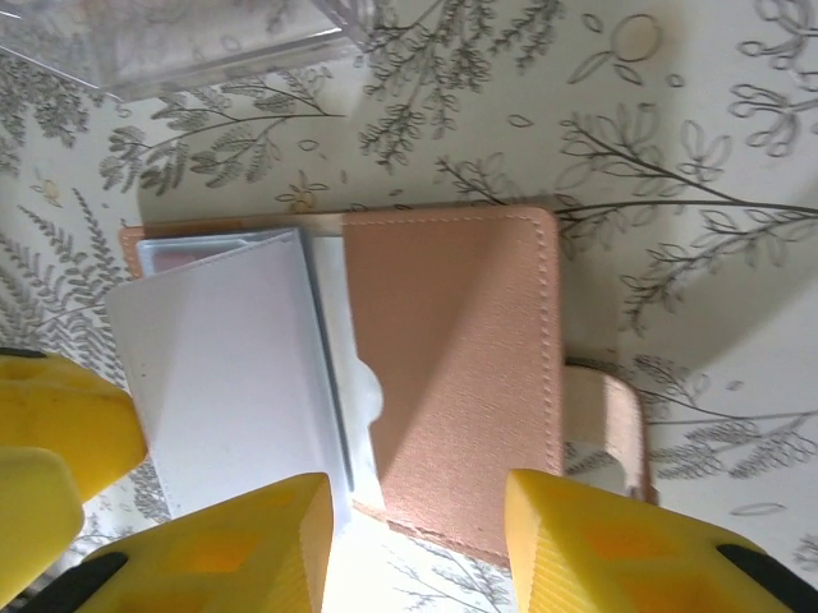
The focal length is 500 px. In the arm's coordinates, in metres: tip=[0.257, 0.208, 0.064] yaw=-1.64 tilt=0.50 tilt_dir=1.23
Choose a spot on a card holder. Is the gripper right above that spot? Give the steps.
Card holder: at (447, 370)
Where the gripper would land: (491, 400)
Error right in the picture ≈ -0.012 m
Error up in the picture ≈ 0.005 m
Picture right, in the arm's axes = (cos(yaw), sin(yaw)) = (cos(-1.64), sin(-1.64)) = (-0.069, -0.998)
Picture up, in the arm's axes = (-sin(yaw), cos(yaw)) = (0.998, -0.069)
Move = error right × picture right + error up × picture up = -0.012 × (-0.069, -0.998) + 0.005 × (0.998, -0.069) = (0.006, 0.012) m
New position = tip + move = (0.257, 0.208) + (0.006, 0.012) = (0.263, 0.220) m
Length of the move = √(0.006² + 0.012²) = 0.013 m
Lined up (within 0.02 m)? 0.013 < 0.02, so yes
